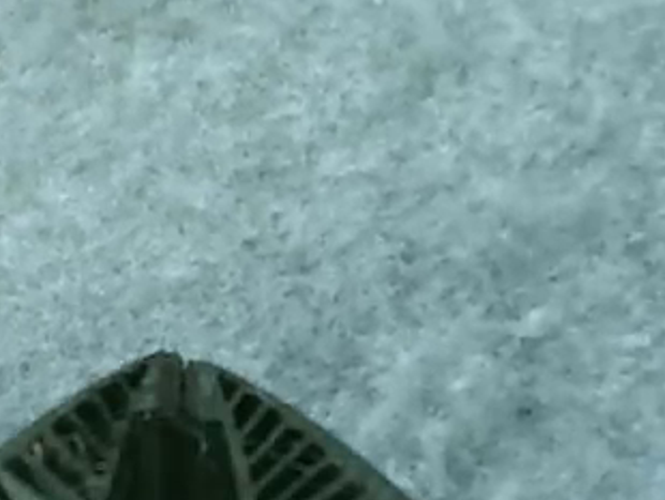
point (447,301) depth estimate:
15.2 centimetres.
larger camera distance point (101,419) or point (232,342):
Point (232,342).
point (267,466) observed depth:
10.6 centimetres.
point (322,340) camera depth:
15.2 centimetres.
